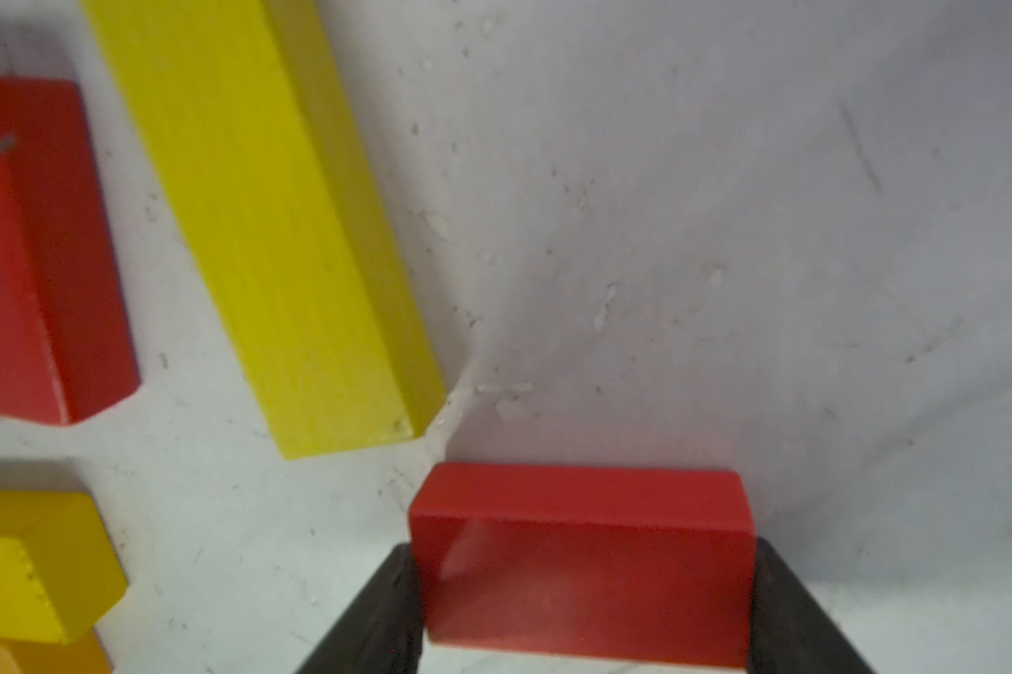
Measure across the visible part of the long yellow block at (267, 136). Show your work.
Physical size ≈ 3.1 cm
Edges: (162, 183), (347, 102)
Size in the image = sqrt((347 - 162)^2 + (183 - 102)^2) = 202 px
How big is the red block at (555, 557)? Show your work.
Physical size ≈ 6.1 cm
Edges: (412, 547), (753, 571)
Size in the image = sqrt((753 - 412)^2 + (571 - 547)^2) = 342 px
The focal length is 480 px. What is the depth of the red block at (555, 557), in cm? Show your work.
Distance from the camera = focal length * physical size / size in the image = 480 * 6.1 / 342 = 8.6 cm
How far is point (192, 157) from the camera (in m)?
0.07
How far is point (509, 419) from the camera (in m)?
0.10
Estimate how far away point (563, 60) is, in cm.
7.7
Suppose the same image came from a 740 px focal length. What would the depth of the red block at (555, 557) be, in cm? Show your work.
Distance from the camera = focal length * physical size / size in the image = 740 * 6.1 / 342 = 13.2 cm
